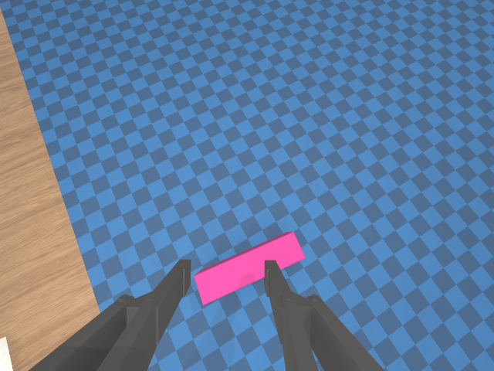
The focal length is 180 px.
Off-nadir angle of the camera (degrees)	14
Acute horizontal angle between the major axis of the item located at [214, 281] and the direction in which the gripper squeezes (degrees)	23
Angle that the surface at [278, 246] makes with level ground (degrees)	0
